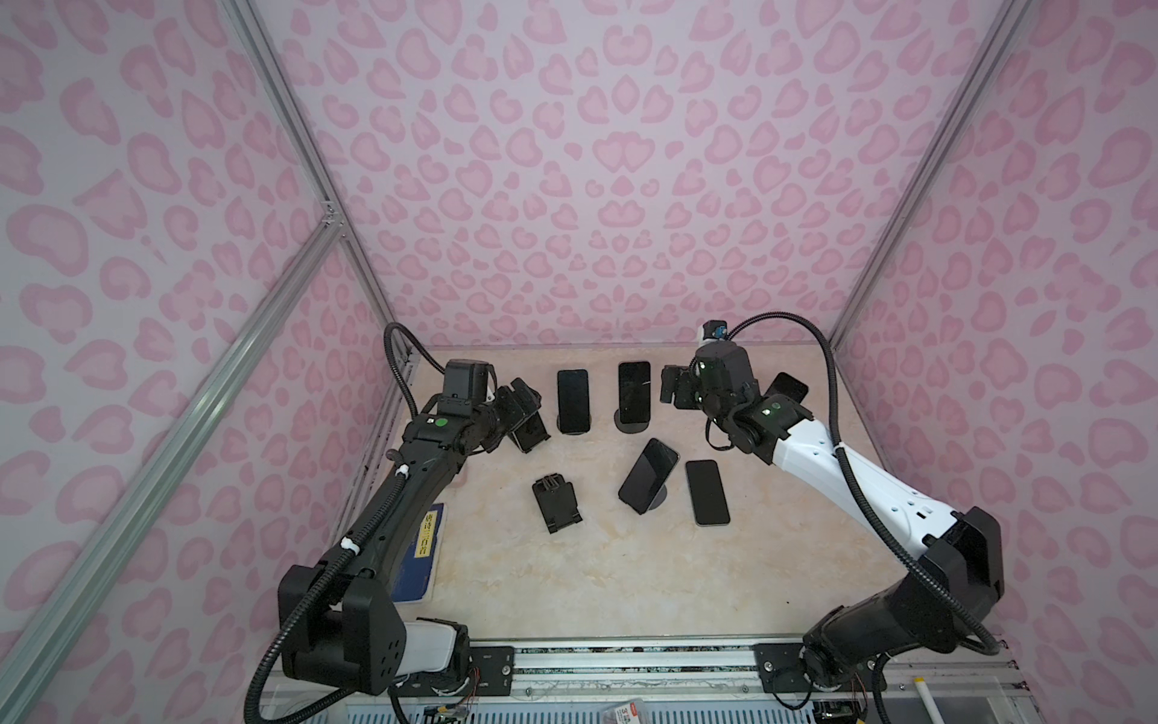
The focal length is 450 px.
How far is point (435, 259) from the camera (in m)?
1.05
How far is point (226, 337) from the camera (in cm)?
69.0
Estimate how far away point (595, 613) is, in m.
0.81
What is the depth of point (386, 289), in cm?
110.9
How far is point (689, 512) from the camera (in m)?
0.93
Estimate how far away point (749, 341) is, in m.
1.27
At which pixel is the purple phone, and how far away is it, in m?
(708, 496), 0.947 m
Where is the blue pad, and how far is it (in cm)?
(414, 586), 82.5 cm
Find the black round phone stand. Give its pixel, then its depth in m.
(630, 428), 1.069 m
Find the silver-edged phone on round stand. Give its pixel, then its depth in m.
(636, 373), 0.982 m
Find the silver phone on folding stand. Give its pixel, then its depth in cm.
(573, 408), 99.9 cm
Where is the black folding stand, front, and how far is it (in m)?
(555, 495), 0.864 m
